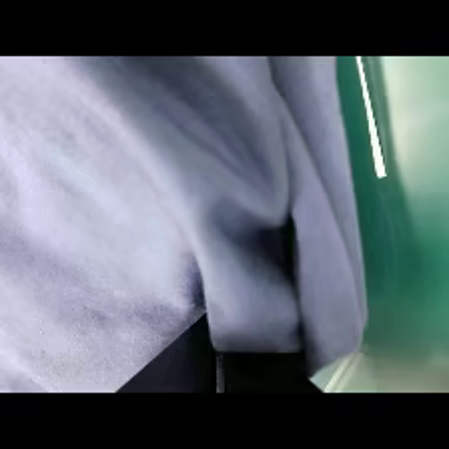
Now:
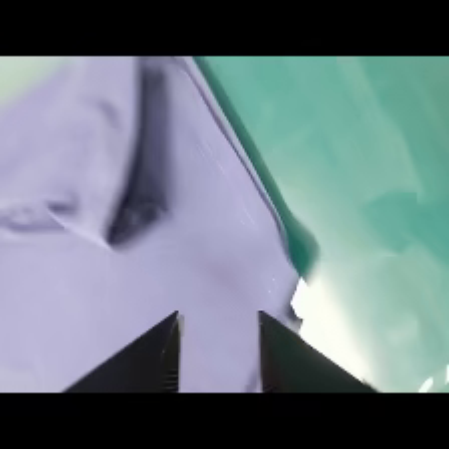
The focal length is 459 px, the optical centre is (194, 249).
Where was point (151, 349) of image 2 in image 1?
on the gripper
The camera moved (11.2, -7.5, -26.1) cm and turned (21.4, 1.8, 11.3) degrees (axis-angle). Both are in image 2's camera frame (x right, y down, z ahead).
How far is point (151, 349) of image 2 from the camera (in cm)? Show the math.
In image 1: it moves with the camera, so can't triangulate
Depth ≈ 15.5 cm
